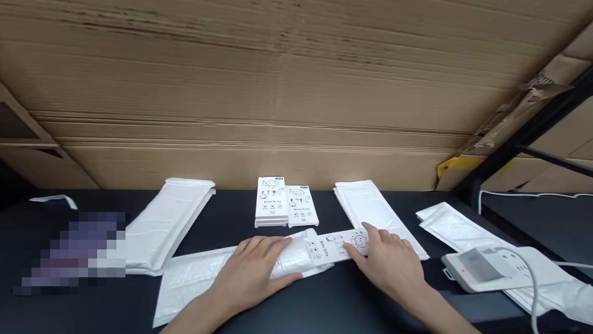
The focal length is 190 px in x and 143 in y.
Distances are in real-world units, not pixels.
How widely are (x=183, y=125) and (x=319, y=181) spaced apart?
1.171 feet

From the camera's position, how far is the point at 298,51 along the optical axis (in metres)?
0.32

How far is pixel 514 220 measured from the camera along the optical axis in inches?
19.98

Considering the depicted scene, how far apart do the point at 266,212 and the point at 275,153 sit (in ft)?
0.58

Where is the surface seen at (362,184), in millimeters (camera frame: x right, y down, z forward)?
(181, 64, 498)

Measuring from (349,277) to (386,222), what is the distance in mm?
165

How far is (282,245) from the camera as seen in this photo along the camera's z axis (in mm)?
295

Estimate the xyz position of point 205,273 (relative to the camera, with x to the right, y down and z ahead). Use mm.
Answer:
(-145, 223, 291)

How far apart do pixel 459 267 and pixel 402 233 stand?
109 mm

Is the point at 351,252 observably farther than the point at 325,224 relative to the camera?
No

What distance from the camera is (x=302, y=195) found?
47.4 centimetres

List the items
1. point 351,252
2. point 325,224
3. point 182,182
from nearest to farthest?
1. point 351,252
2. point 182,182
3. point 325,224

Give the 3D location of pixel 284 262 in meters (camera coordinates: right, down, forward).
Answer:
(-0.019, 0.210, 0.299)

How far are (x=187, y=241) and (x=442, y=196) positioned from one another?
0.73m

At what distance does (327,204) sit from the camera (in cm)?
53.0

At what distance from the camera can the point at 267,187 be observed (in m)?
0.45

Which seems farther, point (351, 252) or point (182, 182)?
point (182, 182)

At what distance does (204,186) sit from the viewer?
0.45m

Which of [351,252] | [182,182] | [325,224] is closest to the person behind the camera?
[351,252]

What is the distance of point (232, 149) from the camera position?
0.43 metres

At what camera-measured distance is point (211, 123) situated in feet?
1.27

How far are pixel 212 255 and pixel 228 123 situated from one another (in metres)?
0.33
